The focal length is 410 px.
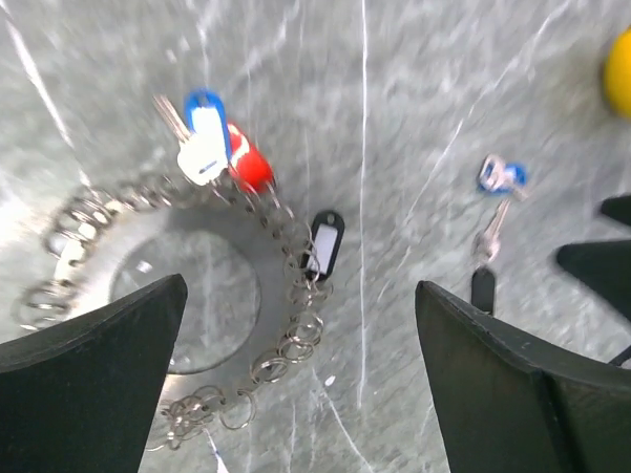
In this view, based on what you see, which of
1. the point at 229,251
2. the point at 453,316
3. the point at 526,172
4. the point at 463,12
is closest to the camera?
the point at 453,316

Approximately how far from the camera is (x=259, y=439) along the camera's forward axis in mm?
264

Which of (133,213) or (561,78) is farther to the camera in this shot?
(561,78)

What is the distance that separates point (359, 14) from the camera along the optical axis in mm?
276

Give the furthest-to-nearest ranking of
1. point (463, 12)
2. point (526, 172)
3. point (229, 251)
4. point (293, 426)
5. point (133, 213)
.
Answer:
point (526, 172) → point (463, 12) → point (293, 426) → point (229, 251) → point (133, 213)

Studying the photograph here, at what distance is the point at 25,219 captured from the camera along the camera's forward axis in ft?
0.692

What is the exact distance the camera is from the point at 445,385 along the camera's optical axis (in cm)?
11.4

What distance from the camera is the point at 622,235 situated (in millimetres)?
387

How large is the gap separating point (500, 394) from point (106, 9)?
0.256m

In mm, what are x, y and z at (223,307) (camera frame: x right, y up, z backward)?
(-56, -44, -251)

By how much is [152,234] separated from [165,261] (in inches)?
0.68

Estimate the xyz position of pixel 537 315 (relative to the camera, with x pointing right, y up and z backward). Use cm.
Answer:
(19.0, -6.8, -35.0)

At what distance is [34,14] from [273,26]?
5.03 inches

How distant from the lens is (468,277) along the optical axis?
320mm

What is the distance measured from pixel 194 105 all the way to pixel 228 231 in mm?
76

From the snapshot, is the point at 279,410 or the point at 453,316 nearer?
the point at 453,316

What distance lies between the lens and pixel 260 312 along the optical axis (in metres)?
0.260

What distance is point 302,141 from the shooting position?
0.265m

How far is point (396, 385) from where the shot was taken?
0.300 meters

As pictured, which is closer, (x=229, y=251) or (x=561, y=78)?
(x=229, y=251)

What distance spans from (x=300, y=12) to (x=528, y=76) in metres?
0.198

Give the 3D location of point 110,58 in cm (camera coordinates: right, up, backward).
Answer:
(-11.2, 9.7, -22.2)

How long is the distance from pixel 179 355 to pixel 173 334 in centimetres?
11.4
